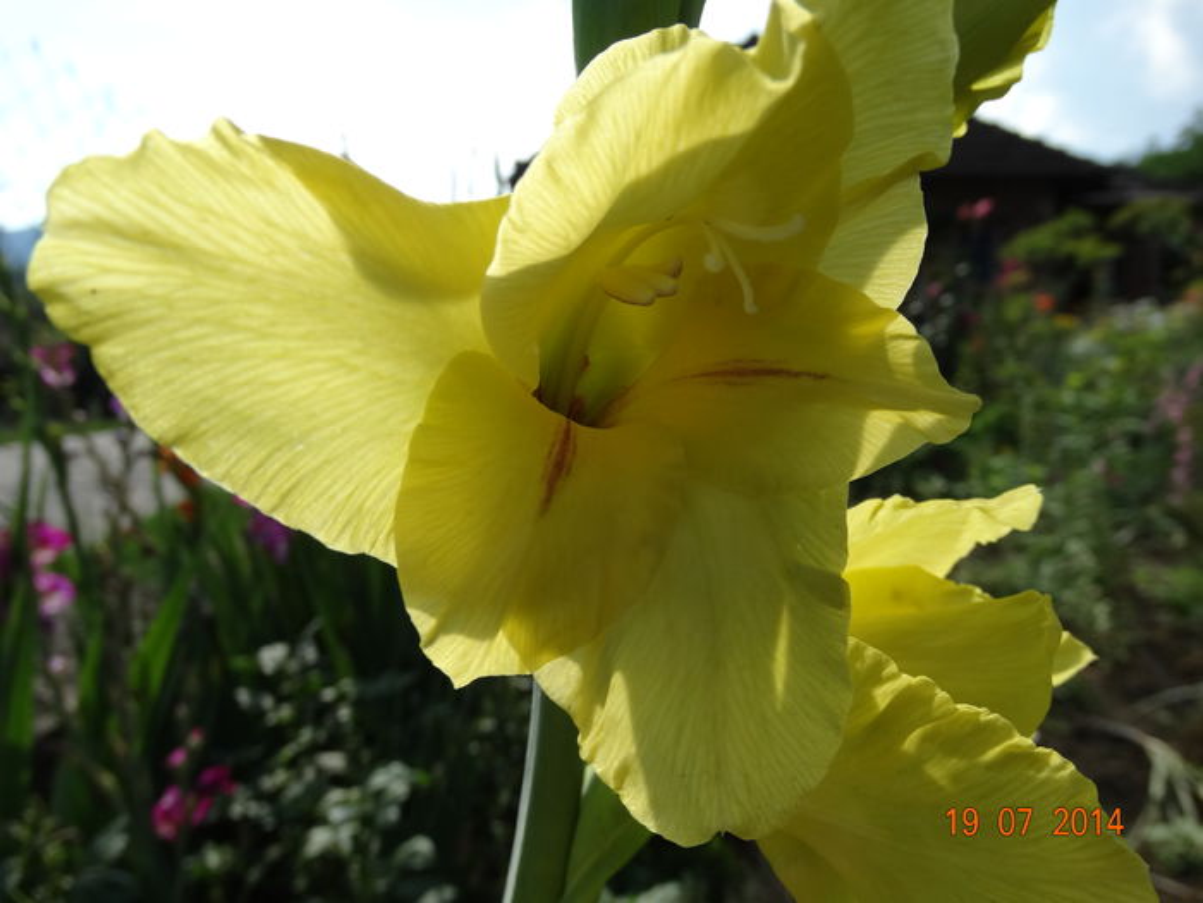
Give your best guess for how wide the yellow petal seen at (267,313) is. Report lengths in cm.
About 3.9 cm, judging by the image.
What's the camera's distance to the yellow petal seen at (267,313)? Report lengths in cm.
The depth is 17.0 cm.
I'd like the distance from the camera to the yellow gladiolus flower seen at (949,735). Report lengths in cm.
About 20.0 cm from the camera.
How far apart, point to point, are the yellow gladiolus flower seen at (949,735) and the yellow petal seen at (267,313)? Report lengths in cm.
Straight line: 10.7 cm.
